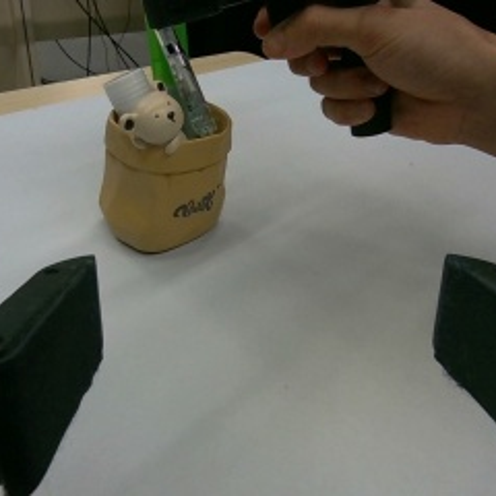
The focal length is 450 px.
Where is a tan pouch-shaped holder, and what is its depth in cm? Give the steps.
Position in the image: (162, 193)
Edge pixels: (104, 177), (224, 177)
Size in the image = 224 − 104 = 120 px
True size ≈ 7.4 cm
Depth = focal length × true size ÷ size in the image = 450 × 7.4 ÷ 120 = 27.8 cm
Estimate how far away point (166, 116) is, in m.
0.23
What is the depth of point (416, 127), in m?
0.25
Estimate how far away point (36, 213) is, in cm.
31.1
